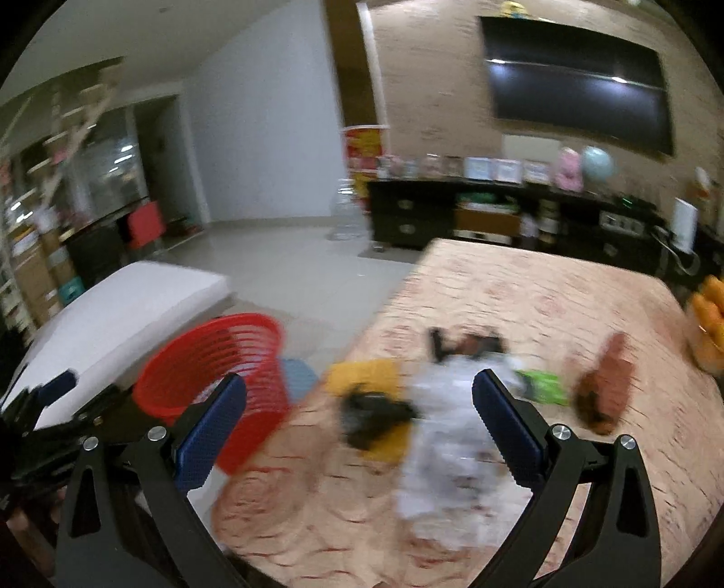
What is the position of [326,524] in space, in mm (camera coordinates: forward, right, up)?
(178, -28, -191)

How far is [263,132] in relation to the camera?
86.41 inches

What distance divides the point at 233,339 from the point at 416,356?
0.267 m

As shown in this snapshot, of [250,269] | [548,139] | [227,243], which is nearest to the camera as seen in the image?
[548,139]

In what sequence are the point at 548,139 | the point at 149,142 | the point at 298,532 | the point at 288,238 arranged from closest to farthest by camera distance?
the point at 298,532, the point at 548,139, the point at 288,238, the point at 149,142

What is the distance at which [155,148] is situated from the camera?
3188 mm

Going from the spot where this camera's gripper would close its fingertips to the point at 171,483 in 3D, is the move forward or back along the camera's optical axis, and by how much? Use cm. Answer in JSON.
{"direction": "back", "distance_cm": 8.6}

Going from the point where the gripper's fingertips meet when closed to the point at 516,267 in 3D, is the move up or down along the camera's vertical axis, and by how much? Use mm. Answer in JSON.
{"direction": "up", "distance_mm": 101}

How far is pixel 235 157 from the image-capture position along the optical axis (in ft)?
8.322

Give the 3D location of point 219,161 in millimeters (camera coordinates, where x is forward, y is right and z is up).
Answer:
(2684, -1632, 1597)

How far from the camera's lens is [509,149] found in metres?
1.321

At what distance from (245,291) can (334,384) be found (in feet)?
4.499

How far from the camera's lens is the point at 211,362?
38.4 cm

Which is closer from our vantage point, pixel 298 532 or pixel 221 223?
pixel 298 532

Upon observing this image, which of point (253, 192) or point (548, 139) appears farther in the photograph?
point (253, 192)

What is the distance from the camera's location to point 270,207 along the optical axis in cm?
264.4

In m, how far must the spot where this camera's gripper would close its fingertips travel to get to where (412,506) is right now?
0.137

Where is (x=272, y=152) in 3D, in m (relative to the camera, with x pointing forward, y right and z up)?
(2.272, -0.813, 1.359)

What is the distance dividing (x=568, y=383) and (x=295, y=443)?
323 millimetres

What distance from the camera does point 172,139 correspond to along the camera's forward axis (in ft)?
9.448

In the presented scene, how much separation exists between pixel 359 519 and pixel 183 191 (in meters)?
4.385

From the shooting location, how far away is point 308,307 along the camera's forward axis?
4.188 ft

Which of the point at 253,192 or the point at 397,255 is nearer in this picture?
the point at 397,255

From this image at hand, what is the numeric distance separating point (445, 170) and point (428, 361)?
1.290 meters

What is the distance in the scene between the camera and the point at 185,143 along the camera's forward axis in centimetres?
279.3

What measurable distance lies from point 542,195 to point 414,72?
114.8cm

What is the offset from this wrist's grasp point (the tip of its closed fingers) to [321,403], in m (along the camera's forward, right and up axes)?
(0.172, -0.044, -0.083)
